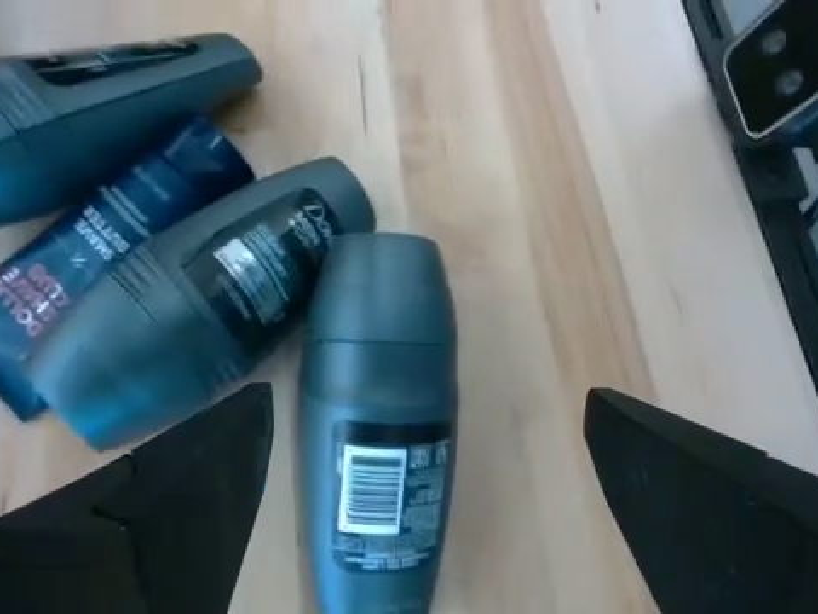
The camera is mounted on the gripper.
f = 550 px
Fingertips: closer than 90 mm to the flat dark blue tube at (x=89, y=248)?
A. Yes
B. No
B
